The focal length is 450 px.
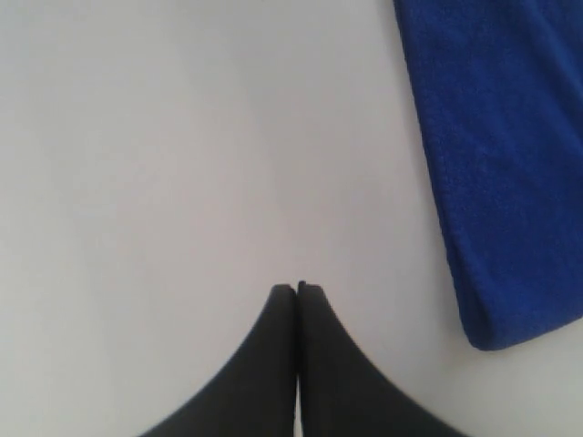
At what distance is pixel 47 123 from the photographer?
6.77 inches

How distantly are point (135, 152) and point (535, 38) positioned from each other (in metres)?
0.211

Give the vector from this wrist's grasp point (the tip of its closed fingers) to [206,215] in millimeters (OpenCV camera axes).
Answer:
(-37, -25, 70)

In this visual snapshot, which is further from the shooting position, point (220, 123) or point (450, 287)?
point (450, 287)

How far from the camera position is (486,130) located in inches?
9.23

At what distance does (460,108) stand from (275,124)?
97mm

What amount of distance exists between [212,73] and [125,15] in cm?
4.0

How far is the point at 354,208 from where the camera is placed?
0.212m

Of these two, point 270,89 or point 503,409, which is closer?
point 270,89

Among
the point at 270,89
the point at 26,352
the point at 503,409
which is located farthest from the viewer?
the point at 503,409

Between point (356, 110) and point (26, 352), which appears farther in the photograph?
point (356, 110)

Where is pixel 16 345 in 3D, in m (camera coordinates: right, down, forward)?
(-0.100, 0.054, 0.166)

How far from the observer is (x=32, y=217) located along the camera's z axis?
169mm

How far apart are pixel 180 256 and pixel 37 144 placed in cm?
6.8

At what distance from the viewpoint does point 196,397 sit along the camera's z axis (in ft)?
0.227

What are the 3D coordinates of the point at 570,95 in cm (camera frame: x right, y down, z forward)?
(15.0, -5.5, 24.2)

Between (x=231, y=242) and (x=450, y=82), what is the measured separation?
13.4 centimetres

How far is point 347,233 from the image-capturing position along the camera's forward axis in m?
0.210

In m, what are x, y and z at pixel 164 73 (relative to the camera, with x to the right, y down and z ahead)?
(-0.052, -0.052, 0.186)

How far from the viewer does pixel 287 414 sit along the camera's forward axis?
65 mm

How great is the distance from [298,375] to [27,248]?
12.5cm

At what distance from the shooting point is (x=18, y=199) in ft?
0.550

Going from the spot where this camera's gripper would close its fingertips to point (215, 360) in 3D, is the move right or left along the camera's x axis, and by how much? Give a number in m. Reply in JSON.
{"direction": "left", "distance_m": 0.033}

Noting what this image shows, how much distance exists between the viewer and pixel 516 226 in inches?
9.51

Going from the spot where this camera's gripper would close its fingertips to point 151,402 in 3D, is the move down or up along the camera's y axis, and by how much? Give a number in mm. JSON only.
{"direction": "down", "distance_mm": 49}

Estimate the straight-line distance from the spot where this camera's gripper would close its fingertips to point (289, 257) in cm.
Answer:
8.1

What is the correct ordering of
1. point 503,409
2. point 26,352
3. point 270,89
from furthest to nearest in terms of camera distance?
point 503,409, point 270,89, point 26,352
